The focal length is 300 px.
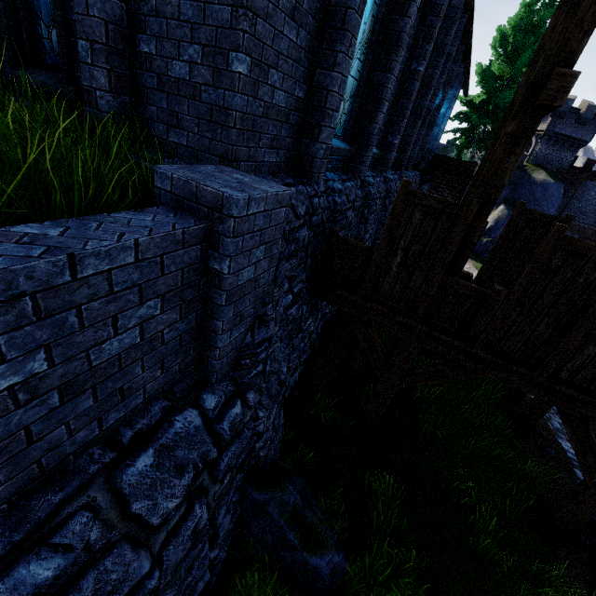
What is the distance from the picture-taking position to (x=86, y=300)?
1.95 metres

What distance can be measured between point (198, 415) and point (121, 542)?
1142 millimetres

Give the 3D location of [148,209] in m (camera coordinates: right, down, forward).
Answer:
(-1.32, -0.79, 2.63)

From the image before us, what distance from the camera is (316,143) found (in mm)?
5027

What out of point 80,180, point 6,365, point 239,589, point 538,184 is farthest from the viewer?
point 538,184

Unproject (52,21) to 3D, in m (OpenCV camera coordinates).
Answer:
(-3.63, -4.09, 4.41)

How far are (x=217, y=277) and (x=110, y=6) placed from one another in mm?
3647

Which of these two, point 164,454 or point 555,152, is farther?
point 555,152

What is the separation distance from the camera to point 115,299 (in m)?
2.15

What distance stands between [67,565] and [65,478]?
567mm

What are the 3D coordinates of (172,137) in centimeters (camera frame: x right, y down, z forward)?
(-174, -223, 414)

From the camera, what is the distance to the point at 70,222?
2080 mm

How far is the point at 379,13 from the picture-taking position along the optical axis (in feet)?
19.3

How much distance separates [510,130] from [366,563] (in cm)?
652

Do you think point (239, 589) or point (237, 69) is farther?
point (239, 589)

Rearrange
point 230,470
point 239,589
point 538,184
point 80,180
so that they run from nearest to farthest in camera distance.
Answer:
point 80,180 < point 230,470 < point 239,589 < point 538,184

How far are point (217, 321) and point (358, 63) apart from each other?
6.21 metres

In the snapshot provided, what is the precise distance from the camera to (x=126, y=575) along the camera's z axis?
242cm

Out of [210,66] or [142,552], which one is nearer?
[142,552]

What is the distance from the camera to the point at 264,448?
4.67m

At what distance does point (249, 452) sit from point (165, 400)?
1.65m

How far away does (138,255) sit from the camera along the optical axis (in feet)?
7.11

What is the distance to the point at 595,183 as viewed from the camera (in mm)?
36906
